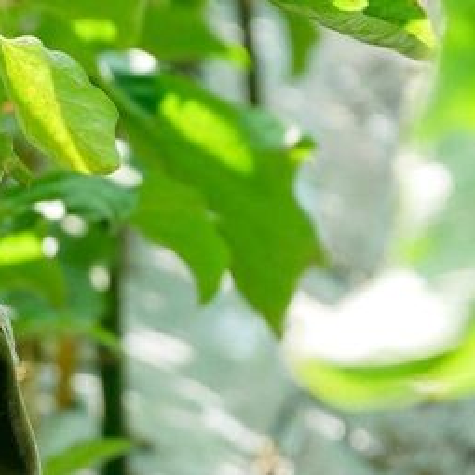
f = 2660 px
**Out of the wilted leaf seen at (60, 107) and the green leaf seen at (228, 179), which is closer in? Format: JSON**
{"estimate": "wilted leaf"}

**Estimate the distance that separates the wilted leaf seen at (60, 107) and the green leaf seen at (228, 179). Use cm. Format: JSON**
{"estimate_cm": 71}

